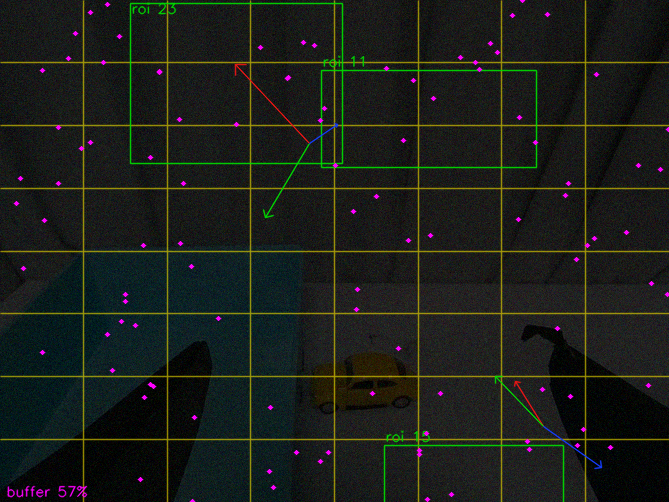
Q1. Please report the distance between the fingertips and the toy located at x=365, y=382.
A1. Roughly 29.8 centimeters

